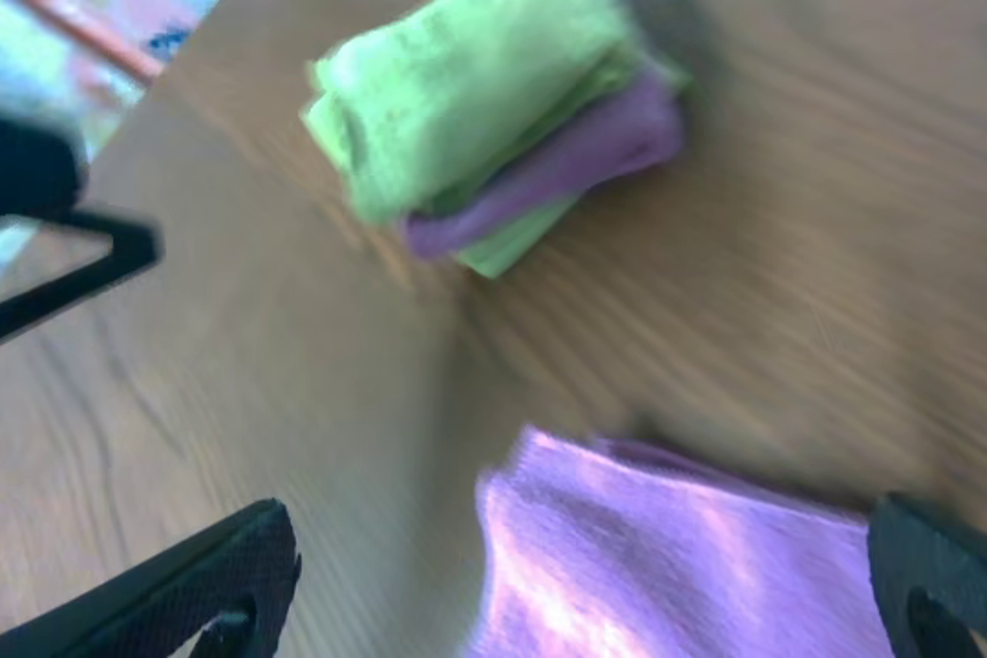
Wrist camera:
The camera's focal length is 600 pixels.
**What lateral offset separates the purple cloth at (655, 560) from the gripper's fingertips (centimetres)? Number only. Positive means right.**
2.8

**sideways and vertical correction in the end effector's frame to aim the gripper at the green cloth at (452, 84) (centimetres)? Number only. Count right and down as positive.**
(-5.9, -5.9)

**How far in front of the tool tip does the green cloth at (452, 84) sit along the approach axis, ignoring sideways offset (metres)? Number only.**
0.240

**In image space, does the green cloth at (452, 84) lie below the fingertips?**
no

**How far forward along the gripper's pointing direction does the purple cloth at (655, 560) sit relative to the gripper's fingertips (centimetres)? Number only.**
7.6

